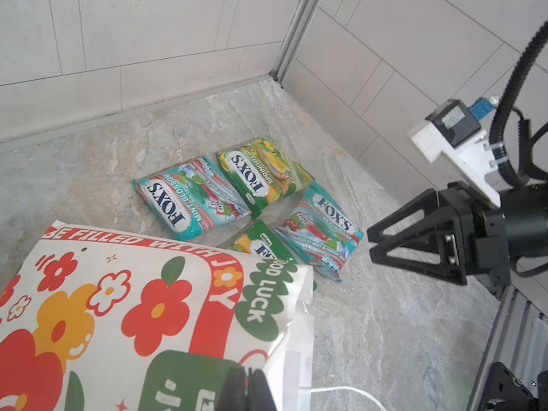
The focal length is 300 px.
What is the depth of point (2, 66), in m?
0.404
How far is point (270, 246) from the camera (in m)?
0.501
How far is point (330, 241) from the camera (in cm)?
55.1
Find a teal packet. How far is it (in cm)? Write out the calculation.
Location: (188, 193)
Endpoints: (177, 164), (205, 231)
Span in the image = √((205 - 177)² + (231 - 164)²) = 73 px
True span ≈ 12.5 cm
Distance = focal length · true span / span in the image = 300 · 12.5 / 73 = 51.4 cm
